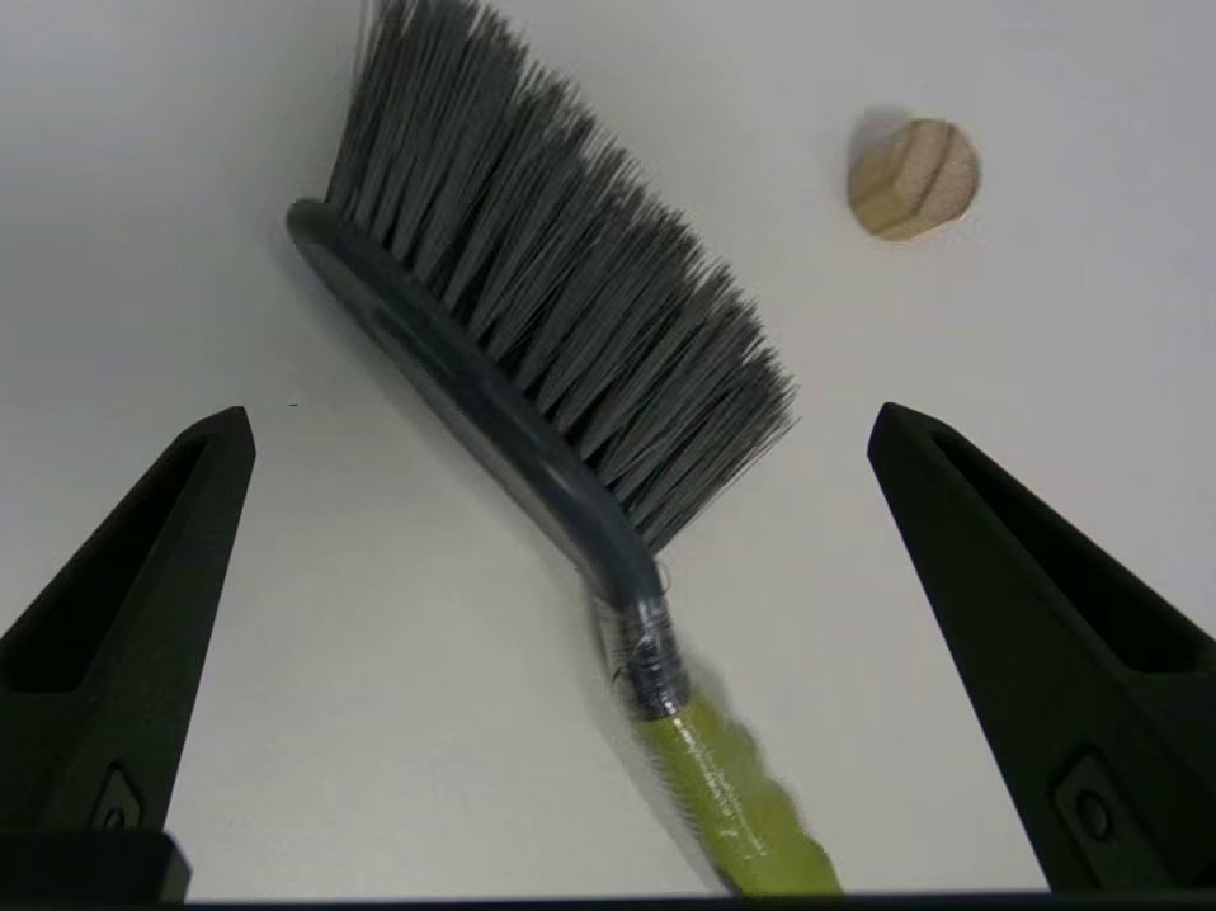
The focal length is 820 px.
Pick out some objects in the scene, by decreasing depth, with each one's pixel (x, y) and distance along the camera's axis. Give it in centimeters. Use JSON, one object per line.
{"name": "wooden block", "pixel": [923, 175], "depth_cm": 24.7}
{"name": "black brush", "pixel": [476, 218], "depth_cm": 19.0}

